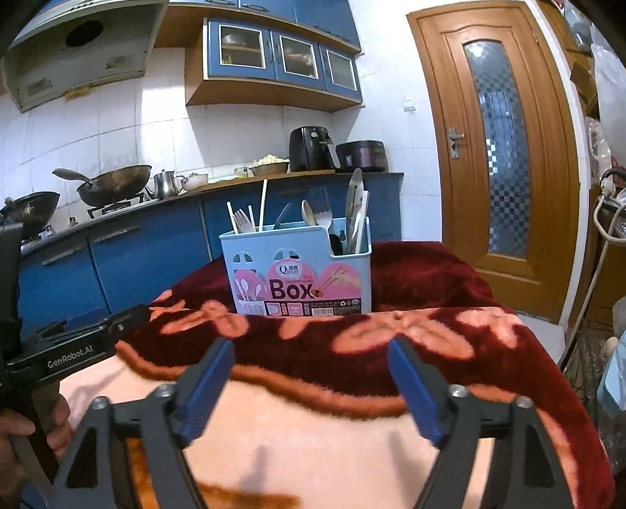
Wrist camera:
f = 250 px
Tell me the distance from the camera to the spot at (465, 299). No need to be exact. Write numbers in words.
twenty-nine centimetres
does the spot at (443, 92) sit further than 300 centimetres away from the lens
nope
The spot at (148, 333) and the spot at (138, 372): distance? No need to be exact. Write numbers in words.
nine centimetres
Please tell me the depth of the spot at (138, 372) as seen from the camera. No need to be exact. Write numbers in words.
twenty centimetres
